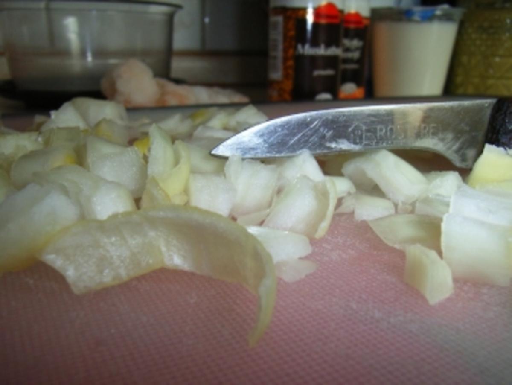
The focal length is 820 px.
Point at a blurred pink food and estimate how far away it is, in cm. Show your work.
Position in the image: (159, 89)
Opposite edges: (102, 81), (248, 100)
Span in pixels = √((248 - 102)² + (100 - 81)²) = 147 px
Physical span ≈ 7.7 cm
Depth = focal length · physical span / span in pixels = 820 · 7.7 / 147 = 43.0 cm
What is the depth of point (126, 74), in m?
0.414
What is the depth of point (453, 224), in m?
0.242
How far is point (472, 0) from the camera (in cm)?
48.3
